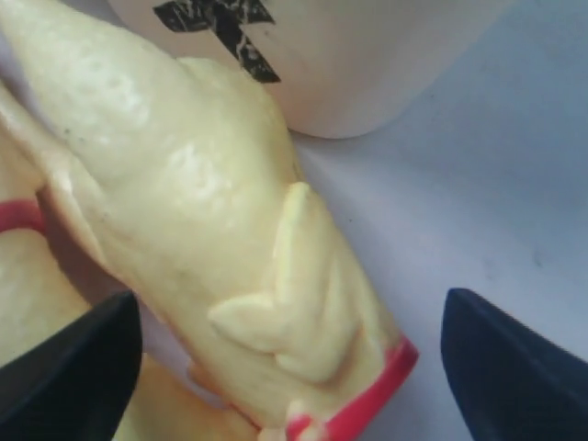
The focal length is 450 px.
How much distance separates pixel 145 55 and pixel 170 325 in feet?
0.24

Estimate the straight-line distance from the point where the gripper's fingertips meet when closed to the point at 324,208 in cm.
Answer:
3.3

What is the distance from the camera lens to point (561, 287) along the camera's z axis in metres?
0.21

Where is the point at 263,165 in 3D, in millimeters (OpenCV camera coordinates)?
(-8, -9, 118)

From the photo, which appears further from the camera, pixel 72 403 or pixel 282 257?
pixel 282 257

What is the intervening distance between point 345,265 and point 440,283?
0.340 feet

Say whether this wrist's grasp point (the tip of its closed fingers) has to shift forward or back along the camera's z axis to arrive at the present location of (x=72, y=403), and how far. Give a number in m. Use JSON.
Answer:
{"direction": "back", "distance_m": 0.036}

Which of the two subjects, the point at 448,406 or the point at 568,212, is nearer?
the point at 448,406

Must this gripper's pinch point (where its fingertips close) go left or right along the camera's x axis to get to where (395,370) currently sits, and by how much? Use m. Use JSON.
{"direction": "right", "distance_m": 0.024}

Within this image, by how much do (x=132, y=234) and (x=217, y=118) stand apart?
0.125 ft

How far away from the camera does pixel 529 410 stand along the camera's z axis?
8.0cm

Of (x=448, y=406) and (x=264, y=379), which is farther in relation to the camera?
(x=448, y=406)

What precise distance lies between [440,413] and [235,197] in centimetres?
13.4

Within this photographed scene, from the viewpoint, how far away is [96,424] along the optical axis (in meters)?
0.09

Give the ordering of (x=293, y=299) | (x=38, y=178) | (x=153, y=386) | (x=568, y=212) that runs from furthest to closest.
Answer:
(x=568, y=212) → (x=38, y=178) → (x=153, y=386) → (x=293, y=299)

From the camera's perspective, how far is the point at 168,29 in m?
0.18

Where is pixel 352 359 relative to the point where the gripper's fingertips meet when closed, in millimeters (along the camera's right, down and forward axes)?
(13, 4, -12)

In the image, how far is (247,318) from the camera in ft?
0.35

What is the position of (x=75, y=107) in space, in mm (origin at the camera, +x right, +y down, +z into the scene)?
(-56, -24, 118)

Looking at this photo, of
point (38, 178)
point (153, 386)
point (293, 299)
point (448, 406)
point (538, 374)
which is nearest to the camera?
point (538, 374)

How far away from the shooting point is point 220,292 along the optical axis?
0.11m

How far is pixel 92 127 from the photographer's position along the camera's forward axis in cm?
11.7

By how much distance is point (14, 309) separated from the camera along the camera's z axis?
0.12m

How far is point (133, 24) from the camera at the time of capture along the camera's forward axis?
195 mm

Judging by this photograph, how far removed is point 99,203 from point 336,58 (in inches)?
3.49

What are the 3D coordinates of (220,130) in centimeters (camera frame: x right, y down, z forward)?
(-1.9, -1.9, 11.9)

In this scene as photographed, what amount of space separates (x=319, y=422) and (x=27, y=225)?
4.07 inches
